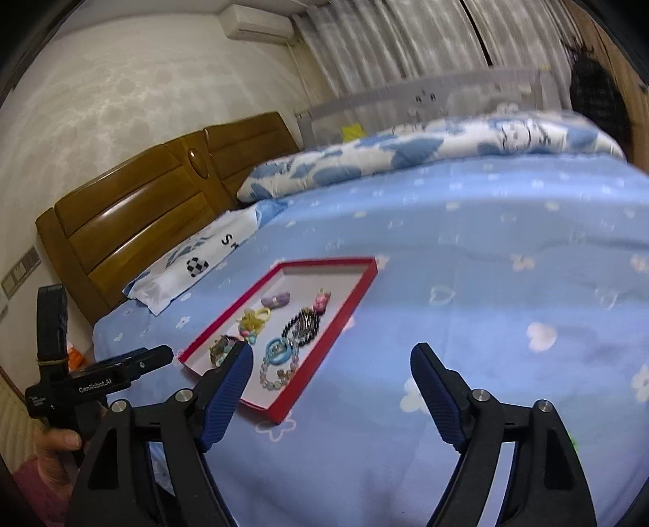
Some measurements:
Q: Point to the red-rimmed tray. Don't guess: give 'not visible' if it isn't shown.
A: (344, 308)
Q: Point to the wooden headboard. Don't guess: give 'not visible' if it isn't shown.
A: (142, 218)
